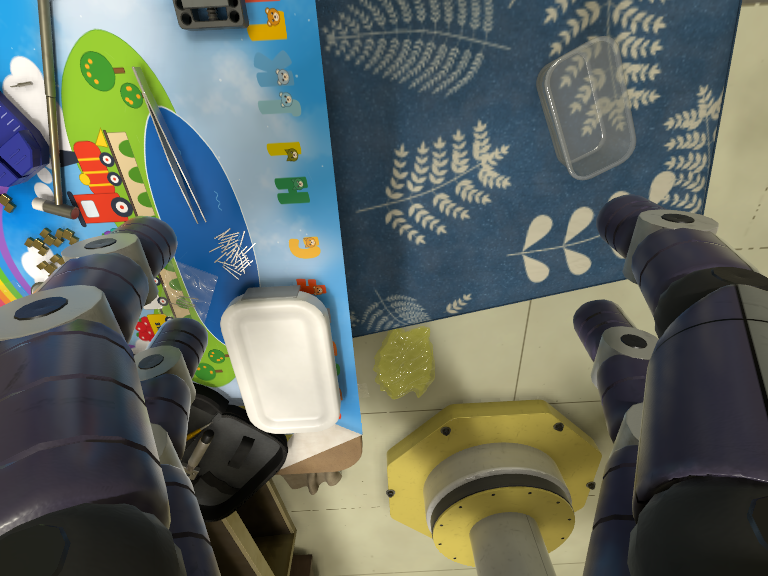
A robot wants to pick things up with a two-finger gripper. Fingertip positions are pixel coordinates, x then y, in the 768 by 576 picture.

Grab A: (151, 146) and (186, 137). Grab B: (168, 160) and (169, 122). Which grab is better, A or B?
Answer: A

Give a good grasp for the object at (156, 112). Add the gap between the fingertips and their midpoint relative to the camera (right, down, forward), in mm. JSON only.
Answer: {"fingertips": [[154, 153], [192, 146]], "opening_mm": 30, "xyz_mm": [-163, -106, 291]}

